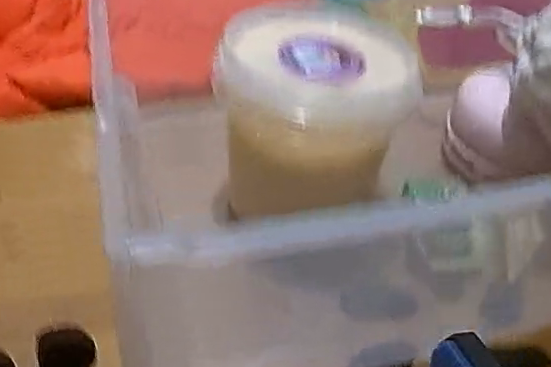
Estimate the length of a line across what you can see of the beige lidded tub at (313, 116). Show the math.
Real size: about 6.2 cm
Edges: (226, 118), (421, 97)
Size in the image = sqrt((421 - 226)^2 + (118 - 97)^2) = 196 px
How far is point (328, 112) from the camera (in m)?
0.173
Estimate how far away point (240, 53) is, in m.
0.191
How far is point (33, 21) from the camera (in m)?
0.347
